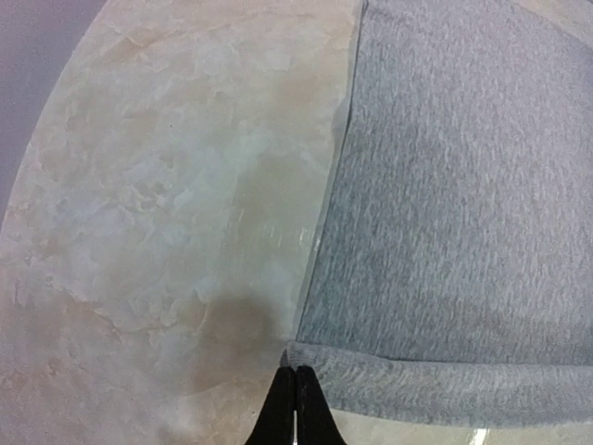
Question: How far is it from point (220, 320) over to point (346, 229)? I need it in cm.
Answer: 8.4cm

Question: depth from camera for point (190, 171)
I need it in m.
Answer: 0.178m

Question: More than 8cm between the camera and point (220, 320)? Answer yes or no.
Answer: yes

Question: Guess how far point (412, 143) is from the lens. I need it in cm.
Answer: 18.1cm

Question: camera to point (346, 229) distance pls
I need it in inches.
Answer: 6.7in

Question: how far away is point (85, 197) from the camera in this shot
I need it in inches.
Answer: 6.9in

